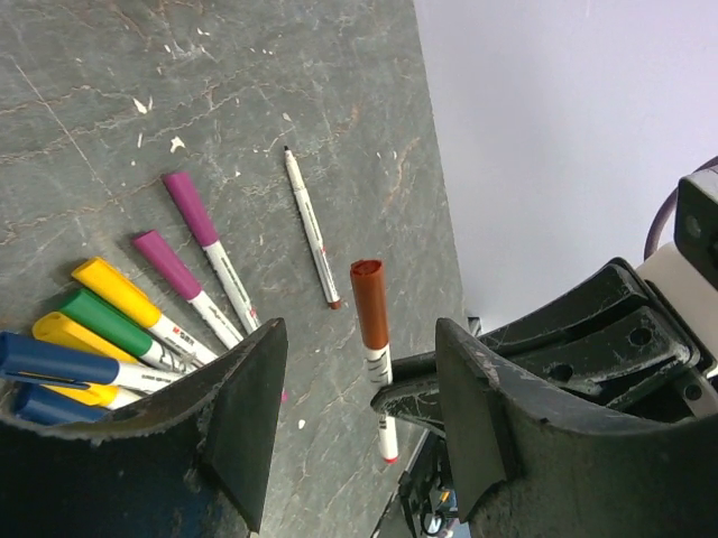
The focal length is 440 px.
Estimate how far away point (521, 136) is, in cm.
65.3
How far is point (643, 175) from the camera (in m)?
0.608
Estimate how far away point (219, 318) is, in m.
0.237
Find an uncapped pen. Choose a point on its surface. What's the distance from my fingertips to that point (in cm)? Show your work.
Where the fingertips would meet: at (359, 325), depth ≈ 14.9 cm
Uncapped pen: at (311, 226), depth ≈ 32.9 cm
Forward = object depth - fingertip depth = 32.9 - 14.9 = 18.0 cm
Right of the fingertips ≈ -3.9 cm
Down from the fingertips ≈ -5.0 cm
Total distance = √(forward² + right² + down²) = √(18.0² + (-3.9)² + (-5.0)²) = 19.1 cm
